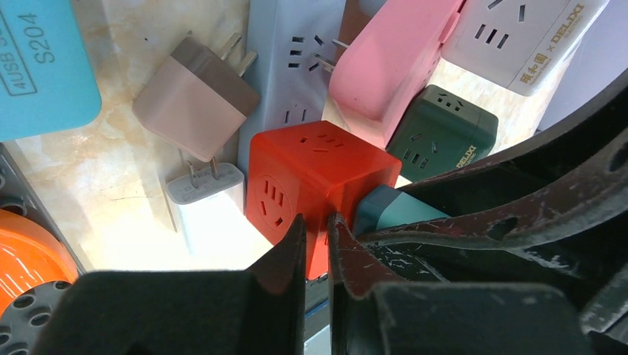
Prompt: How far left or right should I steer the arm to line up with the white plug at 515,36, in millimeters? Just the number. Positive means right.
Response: 109

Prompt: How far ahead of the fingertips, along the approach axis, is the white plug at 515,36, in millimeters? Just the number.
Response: 92

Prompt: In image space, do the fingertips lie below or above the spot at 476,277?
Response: above

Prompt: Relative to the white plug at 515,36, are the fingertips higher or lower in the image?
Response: lower

